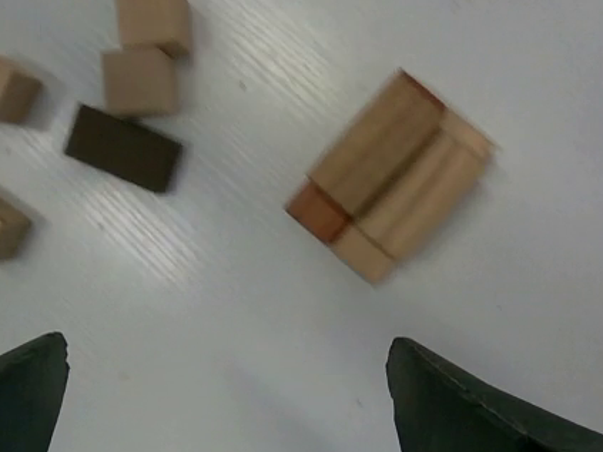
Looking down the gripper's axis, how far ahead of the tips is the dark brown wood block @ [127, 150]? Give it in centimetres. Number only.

16

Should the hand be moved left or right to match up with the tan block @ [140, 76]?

left

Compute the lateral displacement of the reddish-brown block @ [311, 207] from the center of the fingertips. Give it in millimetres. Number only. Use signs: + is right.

38

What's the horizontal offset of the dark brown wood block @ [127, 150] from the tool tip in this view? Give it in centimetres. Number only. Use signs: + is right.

-6

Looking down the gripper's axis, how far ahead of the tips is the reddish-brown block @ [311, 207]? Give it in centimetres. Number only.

13

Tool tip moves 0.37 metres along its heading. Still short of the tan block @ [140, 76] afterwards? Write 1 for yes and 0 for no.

0

